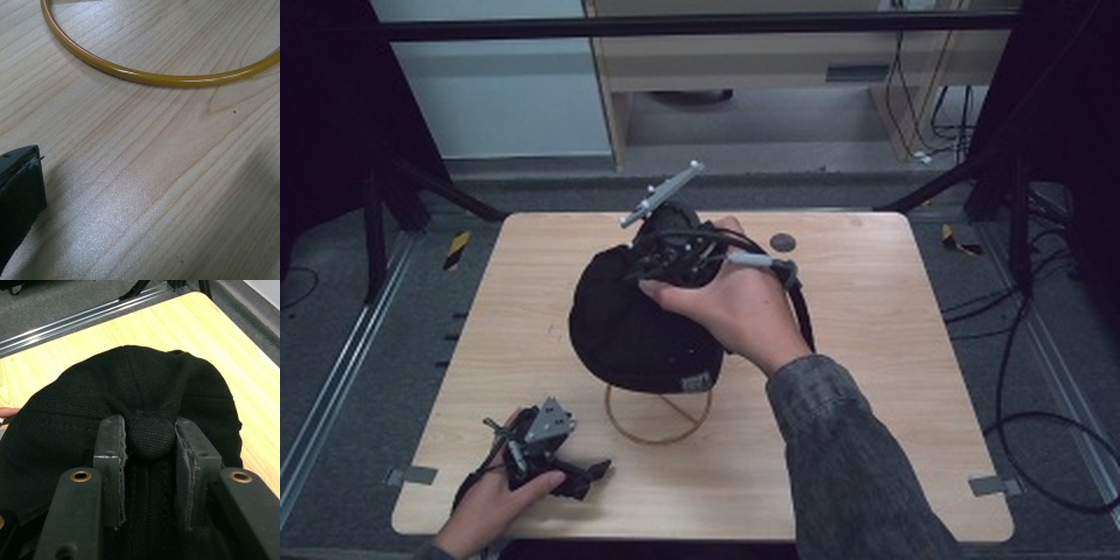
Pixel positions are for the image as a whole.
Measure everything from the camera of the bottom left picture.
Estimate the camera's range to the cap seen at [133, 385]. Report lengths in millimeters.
133 mm
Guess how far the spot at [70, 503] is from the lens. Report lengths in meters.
0.062 m
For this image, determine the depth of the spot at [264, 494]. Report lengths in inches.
2.6 in
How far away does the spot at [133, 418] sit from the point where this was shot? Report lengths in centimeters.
11.7 cm
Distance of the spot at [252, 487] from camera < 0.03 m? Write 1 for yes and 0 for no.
0
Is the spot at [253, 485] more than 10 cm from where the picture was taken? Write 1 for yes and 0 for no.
0
